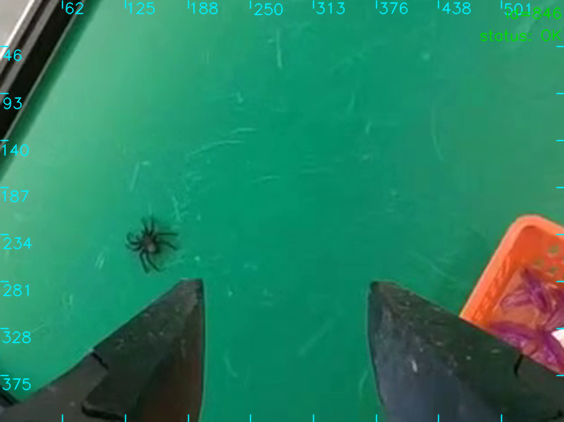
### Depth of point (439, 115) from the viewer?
32.5 cm.

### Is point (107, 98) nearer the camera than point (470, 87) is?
No.

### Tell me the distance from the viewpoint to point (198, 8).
37.1 cm.

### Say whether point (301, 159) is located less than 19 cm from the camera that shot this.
No.

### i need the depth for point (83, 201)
36.8 cm.

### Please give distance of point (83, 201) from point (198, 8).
14.7 cm.

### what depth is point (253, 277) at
33.5 cm.

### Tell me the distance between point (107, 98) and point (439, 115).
21.0 cm.

